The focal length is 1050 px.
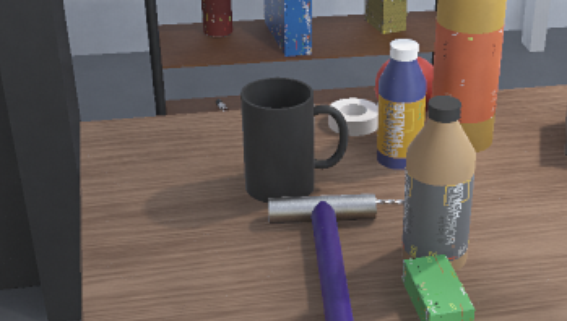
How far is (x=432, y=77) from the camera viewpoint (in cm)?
121.1

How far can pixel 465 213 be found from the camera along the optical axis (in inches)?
38.76

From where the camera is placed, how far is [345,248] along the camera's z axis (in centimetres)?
105.2

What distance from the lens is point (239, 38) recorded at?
2.423 meters

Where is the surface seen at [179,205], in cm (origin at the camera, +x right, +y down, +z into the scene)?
(-10.8, 4.8, 113.0)

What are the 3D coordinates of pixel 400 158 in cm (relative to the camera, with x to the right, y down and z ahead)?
(13.1, -0.3, 117.8)

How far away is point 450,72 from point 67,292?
4.860ft

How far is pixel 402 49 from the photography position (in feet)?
3.696

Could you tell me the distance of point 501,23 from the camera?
3.775ft

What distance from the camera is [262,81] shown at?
113.1 centimetres

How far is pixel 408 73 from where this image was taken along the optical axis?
1.135 metres

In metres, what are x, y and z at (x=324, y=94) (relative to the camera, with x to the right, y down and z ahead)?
(0.101, -0.161, 2.603)

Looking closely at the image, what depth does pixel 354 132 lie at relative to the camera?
49.35 inches
